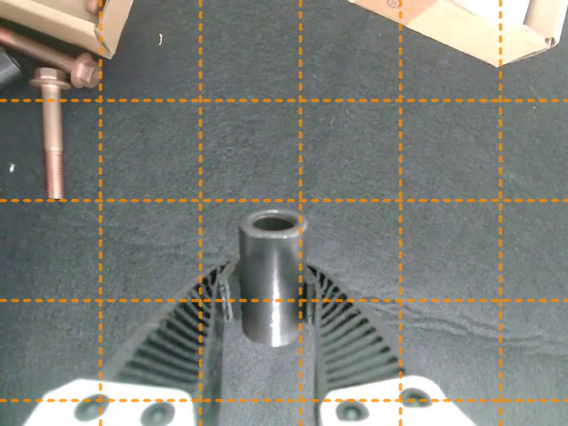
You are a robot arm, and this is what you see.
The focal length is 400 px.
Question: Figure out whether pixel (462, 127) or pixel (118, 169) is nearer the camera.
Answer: Pixel (118, 169)

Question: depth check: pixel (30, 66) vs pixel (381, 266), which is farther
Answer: Pixel (381, 266)

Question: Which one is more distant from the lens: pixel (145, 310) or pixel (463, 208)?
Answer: Pixel (463, 208)

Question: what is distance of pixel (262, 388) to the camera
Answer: 274 mm

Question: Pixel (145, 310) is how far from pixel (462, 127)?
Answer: 257 mm

